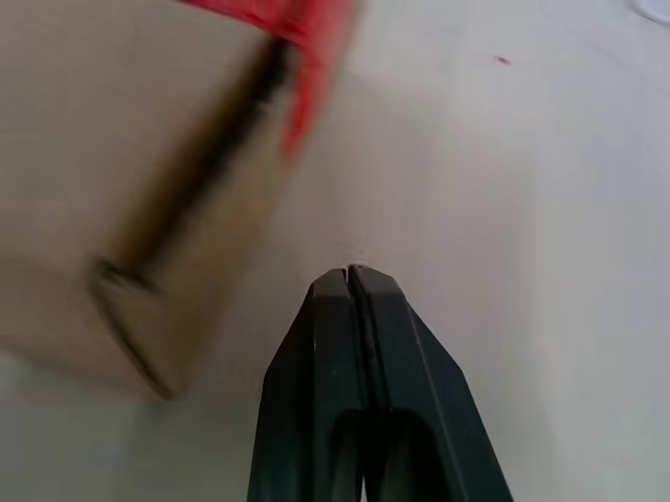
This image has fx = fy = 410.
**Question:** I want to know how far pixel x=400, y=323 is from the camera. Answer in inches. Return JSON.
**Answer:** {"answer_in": 2.6}

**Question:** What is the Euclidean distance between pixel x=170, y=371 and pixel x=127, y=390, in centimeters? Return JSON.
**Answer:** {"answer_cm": 1.3}

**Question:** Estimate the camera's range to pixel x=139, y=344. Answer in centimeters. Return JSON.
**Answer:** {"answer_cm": 7.1}

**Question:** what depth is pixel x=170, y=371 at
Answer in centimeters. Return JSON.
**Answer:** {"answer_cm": 8.2}

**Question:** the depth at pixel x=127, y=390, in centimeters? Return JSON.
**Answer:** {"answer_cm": 8.6}

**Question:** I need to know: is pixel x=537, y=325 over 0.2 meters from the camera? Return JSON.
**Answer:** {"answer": false}

